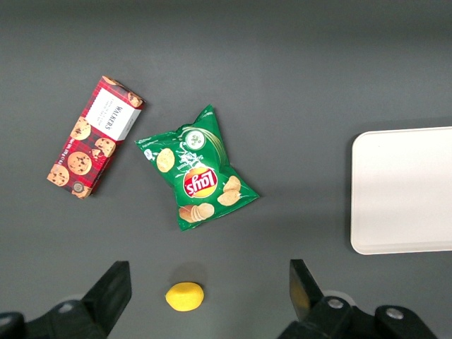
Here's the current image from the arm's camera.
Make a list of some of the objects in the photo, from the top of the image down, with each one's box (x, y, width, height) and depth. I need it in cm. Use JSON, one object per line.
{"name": "red cookie box", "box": [47, 76, 98, 123], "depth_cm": 48.4}
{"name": "green chip bag", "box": [136, 105, 123, 125], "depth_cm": 49.7}
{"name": "white tray", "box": [351, 127, 101, 127], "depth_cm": 54.9}
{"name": "yellow lemon", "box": [165, 282, 39, 29], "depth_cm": 55.7}

